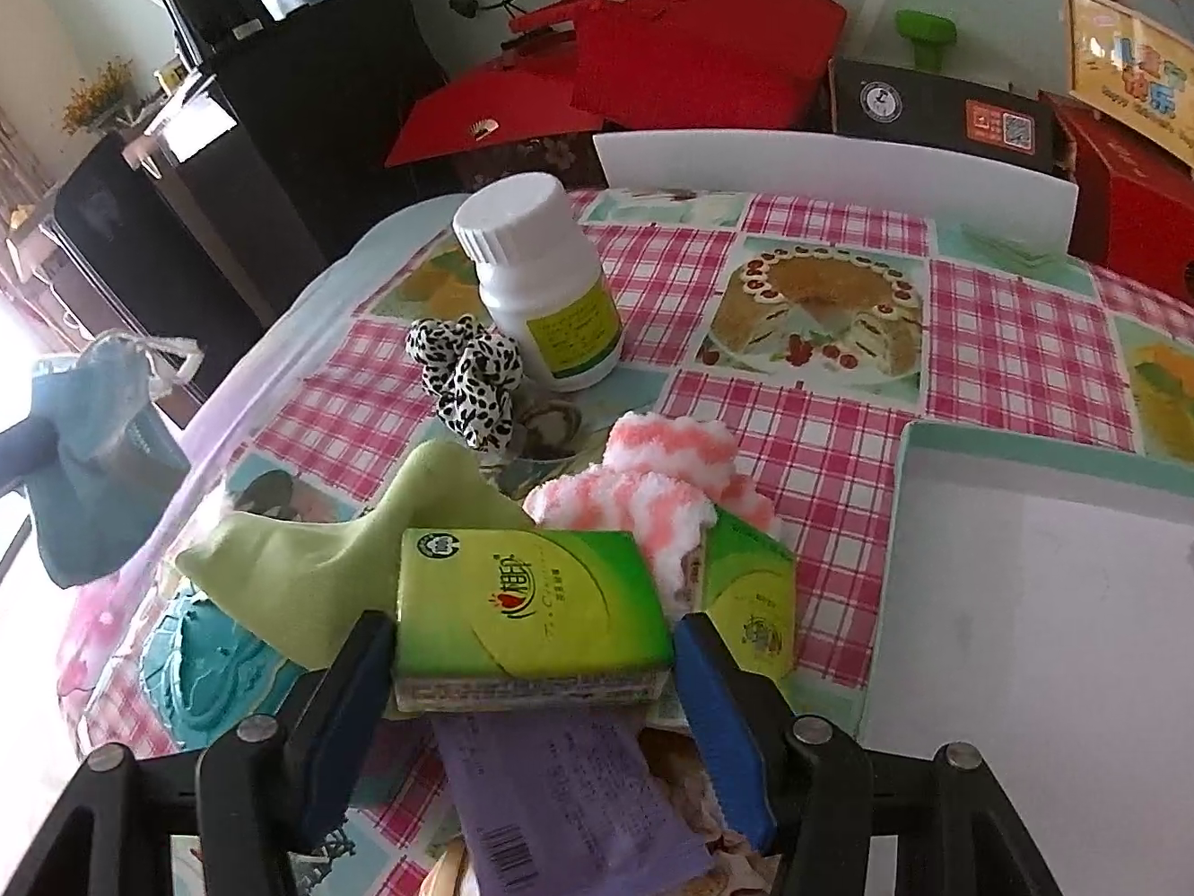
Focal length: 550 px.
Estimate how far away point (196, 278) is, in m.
0.586
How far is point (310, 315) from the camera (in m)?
0.430
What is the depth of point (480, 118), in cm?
51.0
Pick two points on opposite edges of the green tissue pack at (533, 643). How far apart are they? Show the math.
Physical size ≈ 4.3 cm
Endpoints: (533, 532), (533, 706)
Apparent size = 706 − 532 = 174 px
